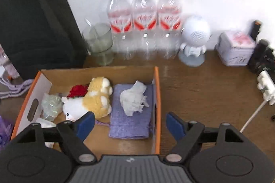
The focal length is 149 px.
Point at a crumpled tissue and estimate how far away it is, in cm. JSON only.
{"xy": [133, 98], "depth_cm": 32.0}
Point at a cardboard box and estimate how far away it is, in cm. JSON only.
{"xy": [156, 95], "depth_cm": 28.1}
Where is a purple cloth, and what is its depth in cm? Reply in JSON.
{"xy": [129, 127], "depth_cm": 30.1}
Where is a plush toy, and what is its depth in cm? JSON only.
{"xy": [92, 99], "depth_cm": 30.7}
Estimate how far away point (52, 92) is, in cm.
39.8
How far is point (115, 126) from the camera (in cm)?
31.0
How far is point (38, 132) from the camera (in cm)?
7.1
